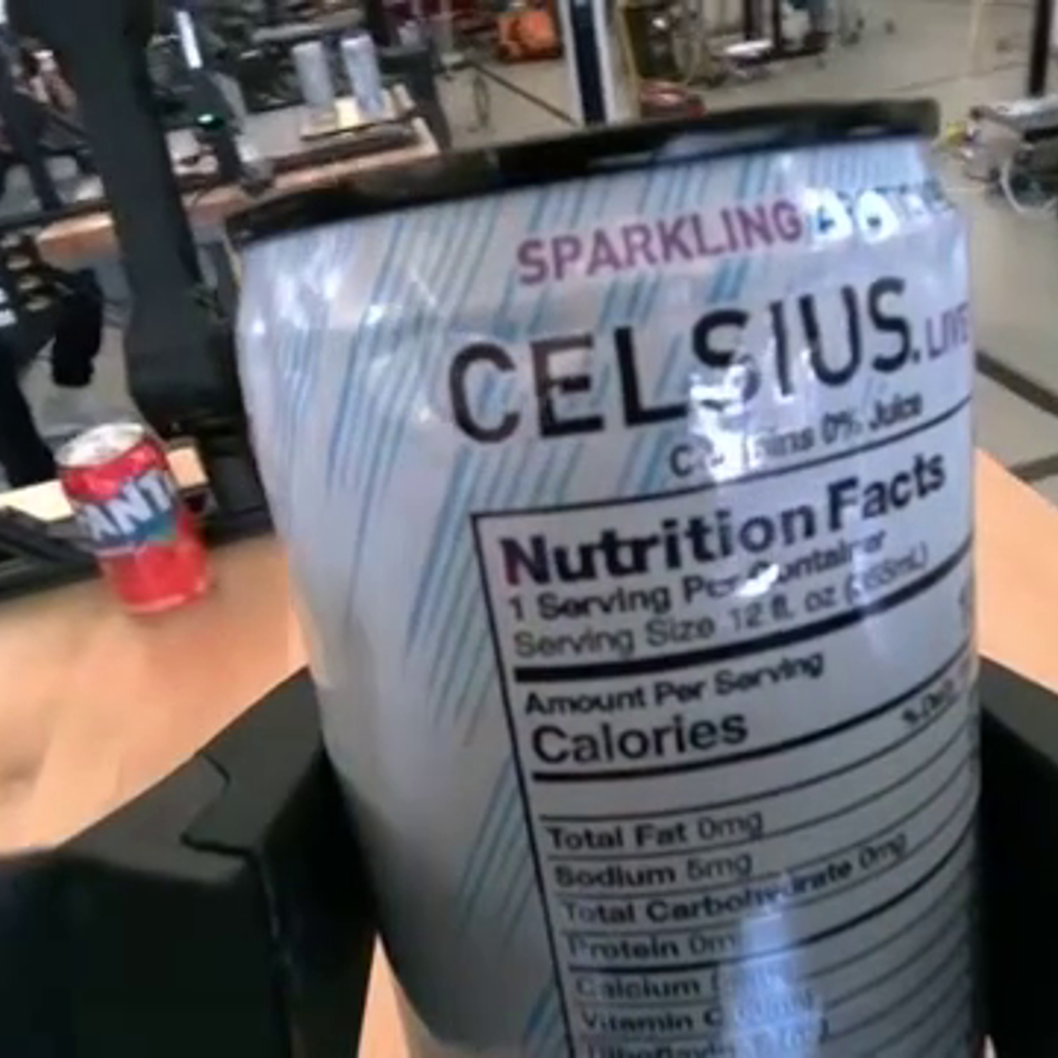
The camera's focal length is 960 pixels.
Q1. Measure longest side of the red can located at (113, 459).
[1] 183 millimeters
[2] 59 millimeters
[3] 125 millimeters
[4] 86 millimeters
A1. [3] 125 millimeters

Q2. Do you know how wide the red can located at (113, 459) is?
[1] 57 millimeters
[2] 93 millimeters
[3] 250 millimeters
[4] 153 millimeters
A2. [1] 57 millimeters

Q3. Say the depth of the red can located at (113, 459).
[1] 594 millimeters
[2] 946 millimeters
A3. [1] 594 millimeters

